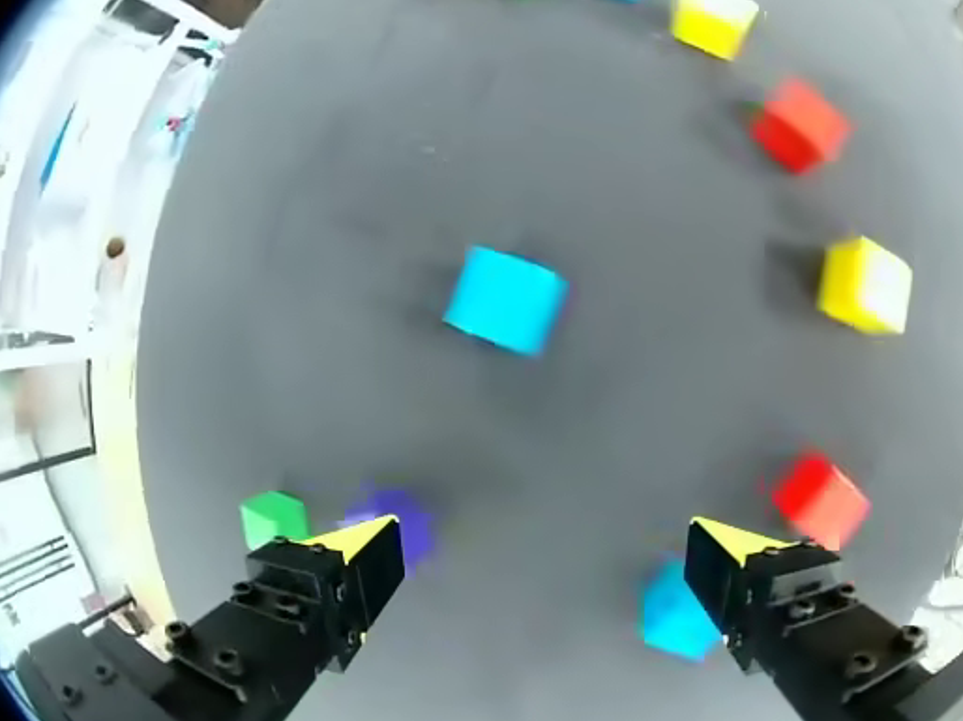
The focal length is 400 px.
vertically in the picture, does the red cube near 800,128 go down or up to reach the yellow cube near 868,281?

down

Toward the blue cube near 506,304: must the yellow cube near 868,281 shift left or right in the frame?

left

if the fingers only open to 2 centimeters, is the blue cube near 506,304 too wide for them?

yes

